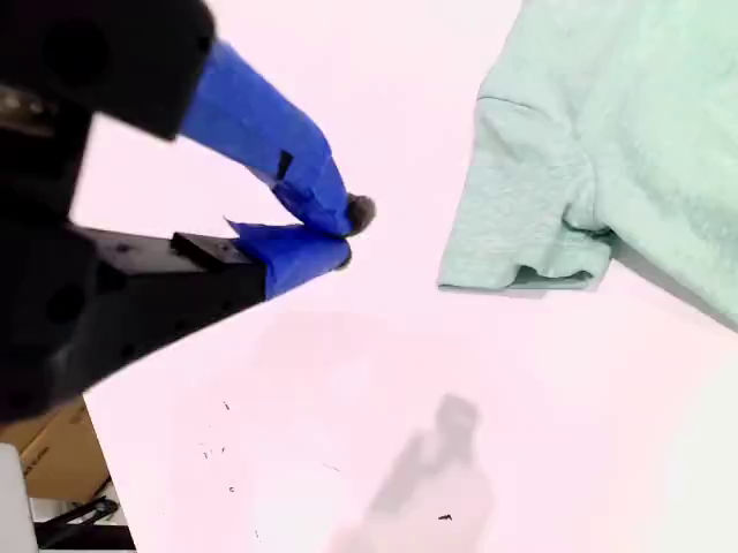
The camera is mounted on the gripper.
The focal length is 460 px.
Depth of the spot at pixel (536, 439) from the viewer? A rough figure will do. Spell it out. fourteen centimetres
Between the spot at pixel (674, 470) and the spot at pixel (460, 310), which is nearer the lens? the spot at pixel (674, 470)
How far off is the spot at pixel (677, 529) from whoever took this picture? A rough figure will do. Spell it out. twelve centimetres
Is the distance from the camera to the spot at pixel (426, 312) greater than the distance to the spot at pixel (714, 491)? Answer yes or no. yes
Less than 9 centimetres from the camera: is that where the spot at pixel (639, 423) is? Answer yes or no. no
